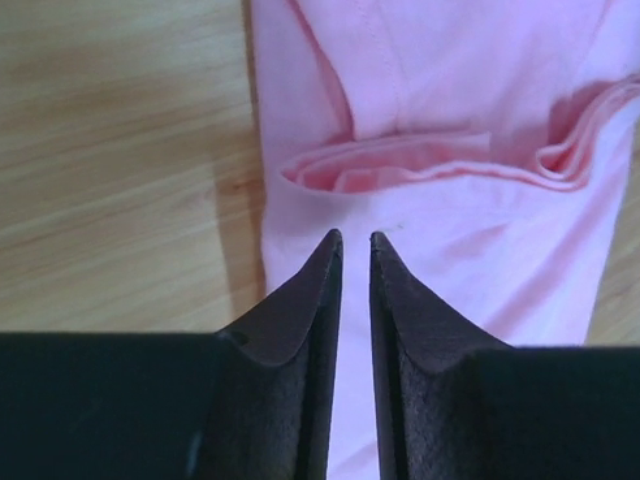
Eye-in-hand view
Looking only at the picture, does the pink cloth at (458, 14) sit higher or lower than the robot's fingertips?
higher
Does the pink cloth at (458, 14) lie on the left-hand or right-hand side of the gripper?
right
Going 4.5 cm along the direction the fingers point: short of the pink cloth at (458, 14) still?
yes
